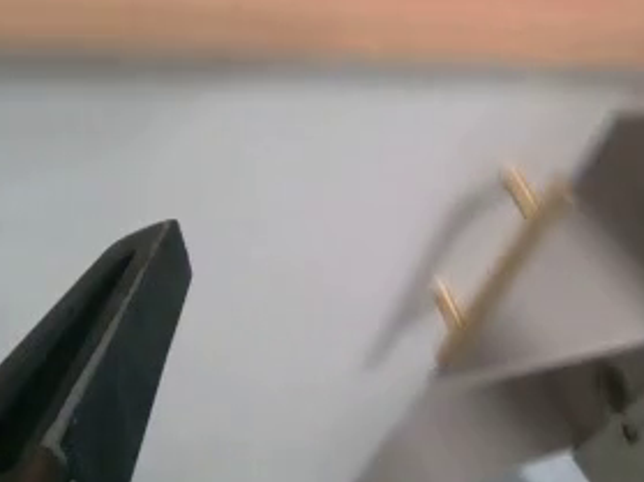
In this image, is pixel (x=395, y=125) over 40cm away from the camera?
No
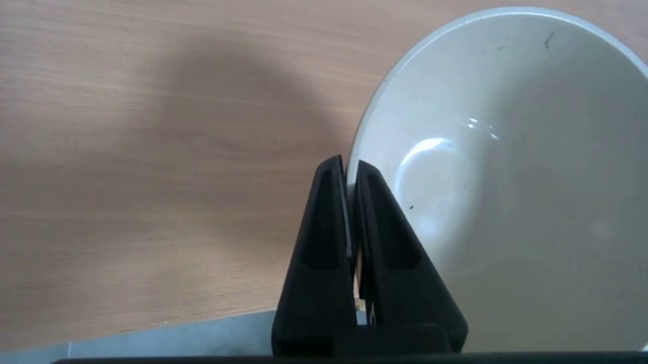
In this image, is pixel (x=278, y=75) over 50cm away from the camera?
No
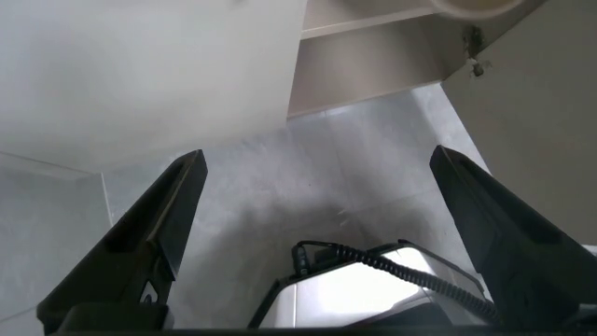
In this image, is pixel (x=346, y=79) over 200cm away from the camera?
No
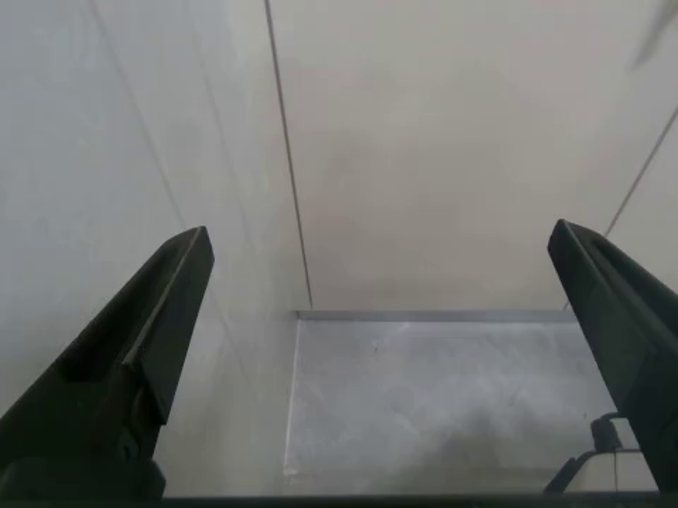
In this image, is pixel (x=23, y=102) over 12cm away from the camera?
Yes
